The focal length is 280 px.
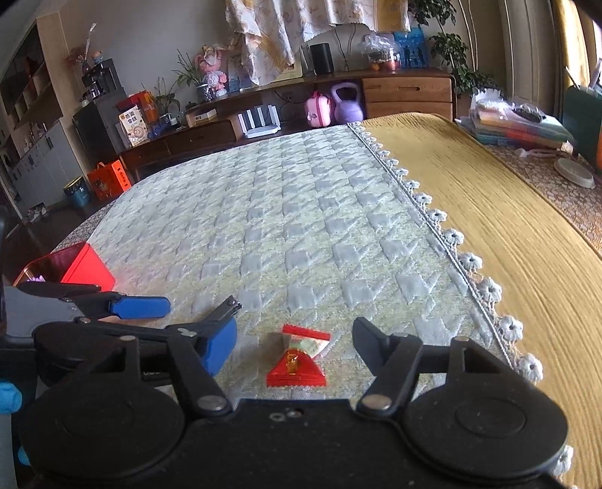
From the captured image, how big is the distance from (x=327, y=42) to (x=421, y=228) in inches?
69.04

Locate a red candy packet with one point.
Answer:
(297, 357)

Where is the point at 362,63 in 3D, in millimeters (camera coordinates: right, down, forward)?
(424, -1238, 1444)

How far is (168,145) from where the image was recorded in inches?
70.94

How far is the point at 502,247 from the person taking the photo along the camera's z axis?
0.670 feet

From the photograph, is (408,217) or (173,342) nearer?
(173,342)

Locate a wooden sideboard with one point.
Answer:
[301, 109]

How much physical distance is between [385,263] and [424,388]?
0.11 meters

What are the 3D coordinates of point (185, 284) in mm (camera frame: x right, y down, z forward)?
(-108, 26, 260)

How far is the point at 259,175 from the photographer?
1.348 feet

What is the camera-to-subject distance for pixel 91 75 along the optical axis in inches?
63.72

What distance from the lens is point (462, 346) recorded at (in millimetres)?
77

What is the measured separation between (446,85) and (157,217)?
1507 mm

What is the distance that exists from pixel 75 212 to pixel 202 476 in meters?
3.16

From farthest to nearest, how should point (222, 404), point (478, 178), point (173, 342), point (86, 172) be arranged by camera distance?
point (86, 172) > point (478, 178) > point (173, 342) > point (222, 404)

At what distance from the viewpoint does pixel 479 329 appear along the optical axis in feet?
0.52

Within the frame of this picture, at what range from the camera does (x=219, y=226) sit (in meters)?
0.33

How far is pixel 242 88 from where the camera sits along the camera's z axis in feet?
5.43

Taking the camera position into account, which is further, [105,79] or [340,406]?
[105,79]
